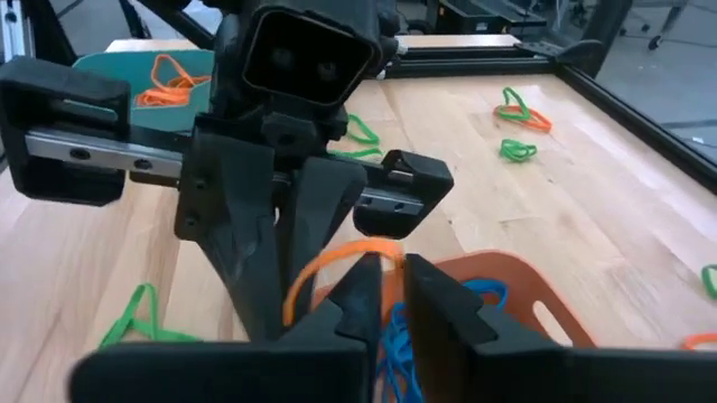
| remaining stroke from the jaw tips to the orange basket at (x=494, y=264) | 0.111 meters |
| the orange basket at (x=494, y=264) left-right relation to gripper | right |
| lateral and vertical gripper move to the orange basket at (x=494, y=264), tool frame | 0.076 meters right / 0.064 meters down |
